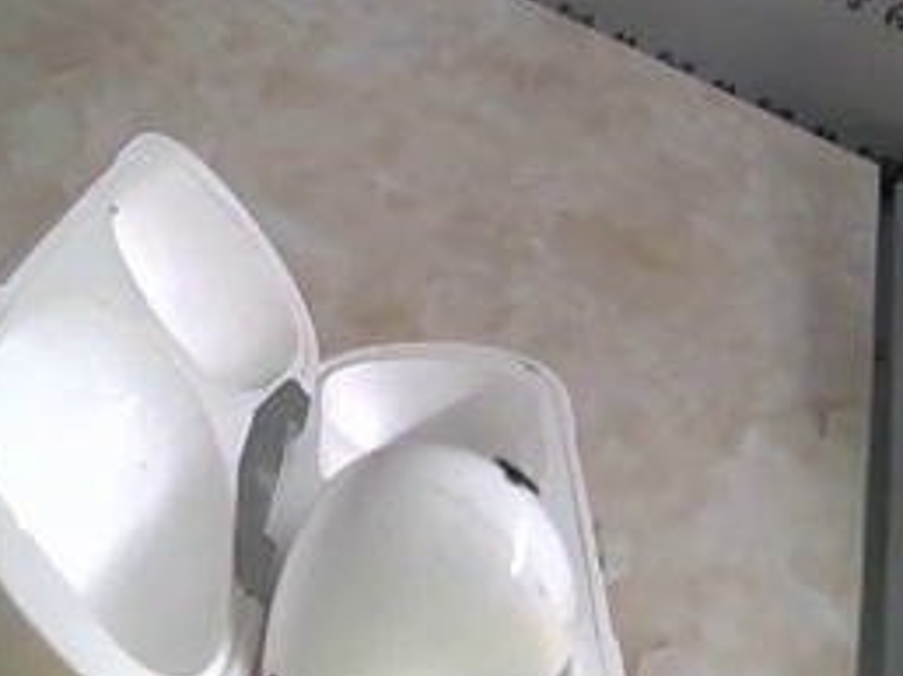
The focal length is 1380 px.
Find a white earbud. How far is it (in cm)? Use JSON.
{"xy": [421, 607], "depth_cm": 6.5}
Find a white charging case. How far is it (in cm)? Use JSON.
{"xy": [82, 485], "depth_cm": 6.7}
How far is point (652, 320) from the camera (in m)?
0.506
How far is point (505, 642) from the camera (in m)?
0.065
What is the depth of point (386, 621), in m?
0.065
